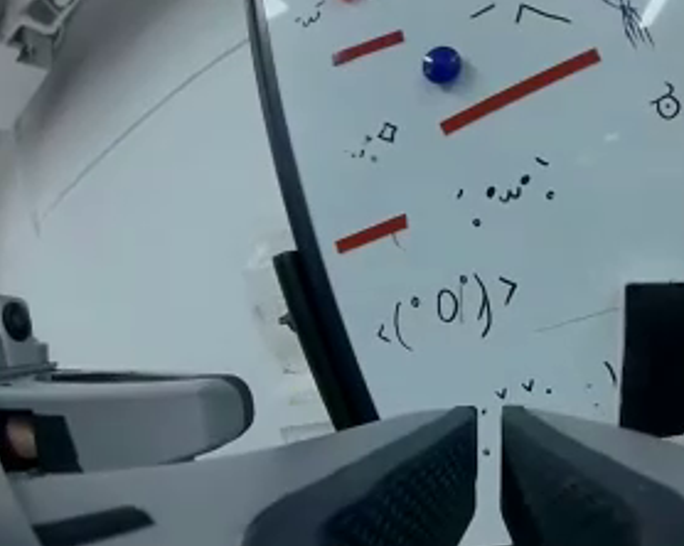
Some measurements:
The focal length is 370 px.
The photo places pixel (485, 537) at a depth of twenty-nine centimetres.
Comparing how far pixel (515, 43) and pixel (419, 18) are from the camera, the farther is pixel (419, 18).
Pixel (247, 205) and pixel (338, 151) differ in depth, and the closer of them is pixel (338, 151).
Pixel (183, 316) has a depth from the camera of one hundred eighty-six centimetres.
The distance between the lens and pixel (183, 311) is one hundred eighty-five centimetres.
